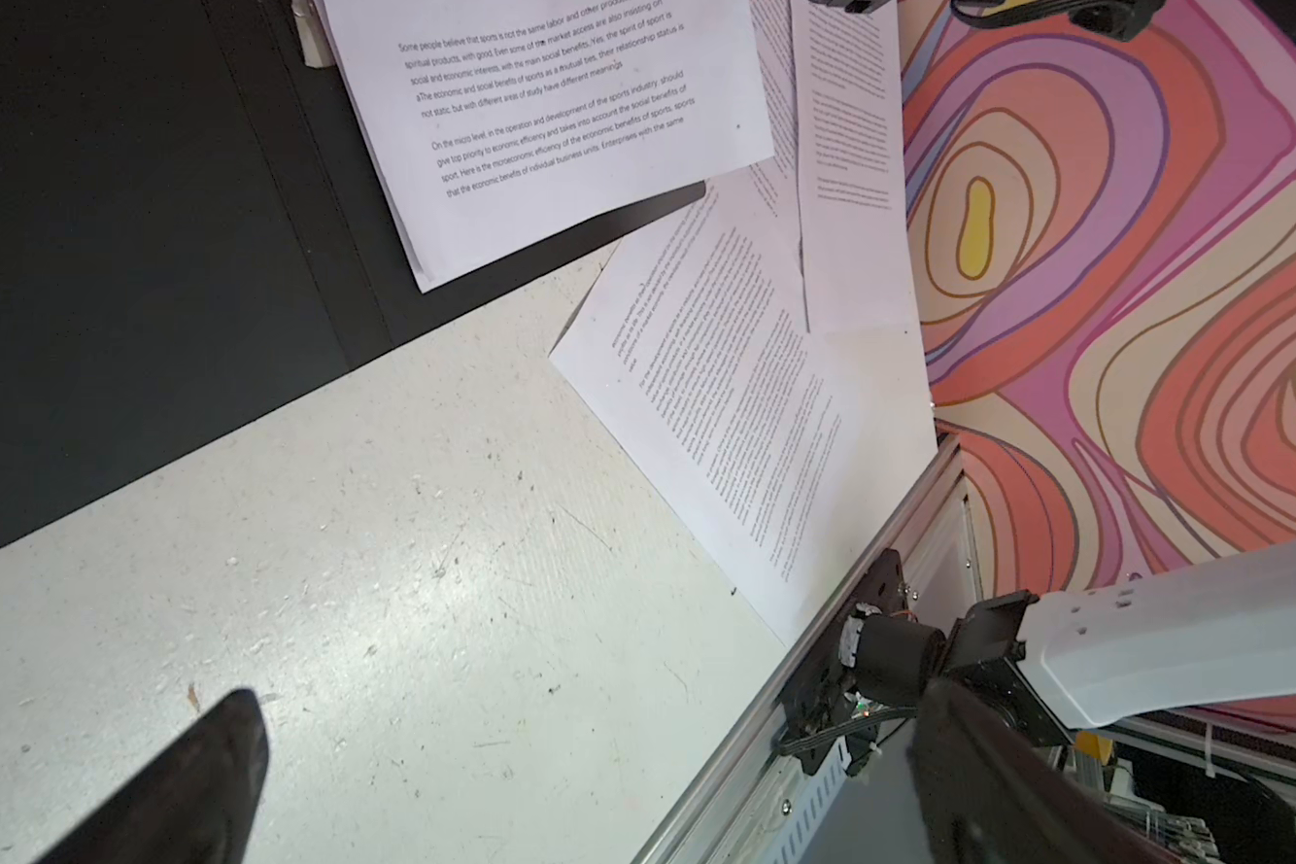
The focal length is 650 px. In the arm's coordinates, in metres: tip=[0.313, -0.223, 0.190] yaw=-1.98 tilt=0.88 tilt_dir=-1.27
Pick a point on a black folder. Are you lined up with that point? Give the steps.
Black folder: at (24, 233)
Going straight down, the gripper lands at: (222, 545)
Error right in the picture ≈ -0.056 m
Error up in the picture ≈ 0.091 m
Picture right, in the arm's axes = (cos(yaw), sin(yaw)) = (cos(-1.98), sin(-1.98)) = (-0.398, -0.917)
Picture up, in the arm's axes = (-sin(yaw), cos(yaw)) = (0.917, -0.398)
Move = error right × picture right + error up × picture up = -0.056 × (-0.398, -0.917) + 0.091 × (0.917, -0.398) = (0.106, 0.015) m
Target = tip + move = (0.313, -0.223) + (0.106, 0.015) = (0.419, -0.208) m
Length of the move = √(0.106² + 0.015²) = 0.107 m
Lined up (within 0.02 m)? 0.107 ≥ 0.02, so no
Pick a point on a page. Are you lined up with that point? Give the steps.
Page: at (775, 428)
Going straight down, the gripper lands at: (222, 545)
Error right in the picture ≈ 0.360 m
Error up in the picture ≈ 0.029 m
Picture right, in the arm's axes = (cos(yaw), sin(yaw)) = (cos(-1.98), sin(-1.98)) = (-0.398, -0.917)
Picture up, in the arm's axes = (-sin(yaw), cos(yaw)) = (0.917, -0.398)
Move = error right × picture right + error up × picture up = 0.360 × (-0.398, -0.917) + 0.029 × (0.917, -0.398) = (-0.117, -0.342) m
Target = tip + move = (0.313, -0.223) + (-0.117, -0.342) = (0.196, -0.565) m
Length of the move = √((-0.117)² + (-0.342)²) = 0.361 m
Lined up (within 0.02 m)? 0.361 ≥ 0.02, so no
